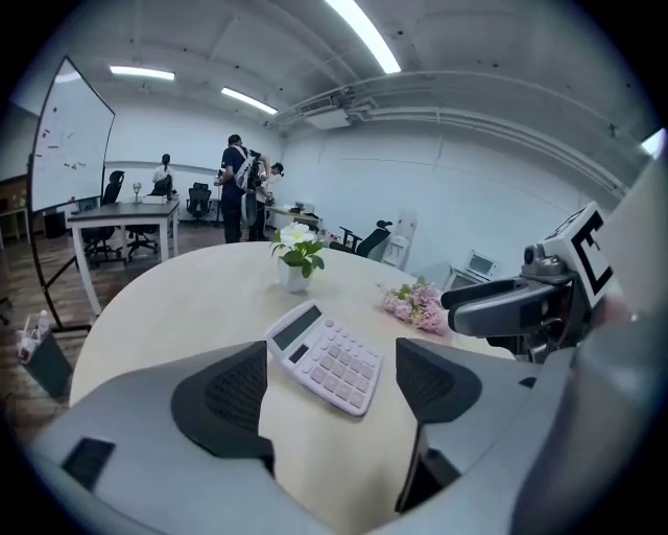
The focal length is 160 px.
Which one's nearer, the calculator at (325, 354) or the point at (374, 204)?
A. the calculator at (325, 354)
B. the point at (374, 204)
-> A. the calculator at (325, 354)
